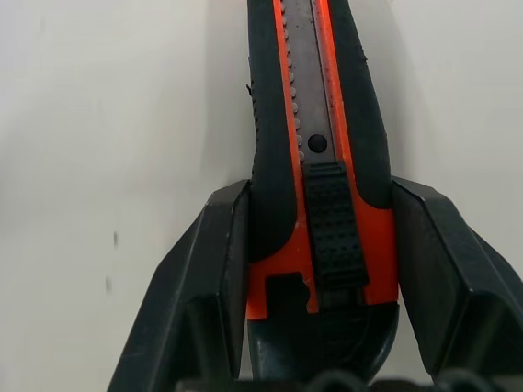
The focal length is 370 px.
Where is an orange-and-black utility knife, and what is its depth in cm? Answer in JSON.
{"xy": [322, 291], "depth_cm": 8.3}
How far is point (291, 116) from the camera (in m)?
0.095
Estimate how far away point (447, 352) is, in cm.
6.6
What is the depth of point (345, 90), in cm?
9.7
